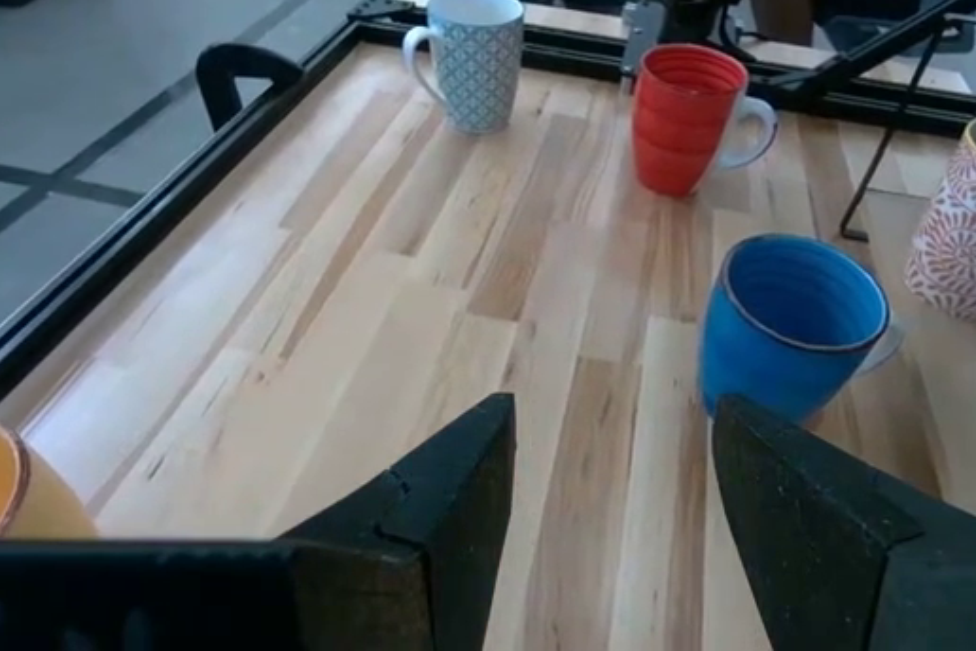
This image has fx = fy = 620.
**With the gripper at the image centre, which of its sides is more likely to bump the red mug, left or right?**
right

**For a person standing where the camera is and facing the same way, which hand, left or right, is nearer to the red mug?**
right

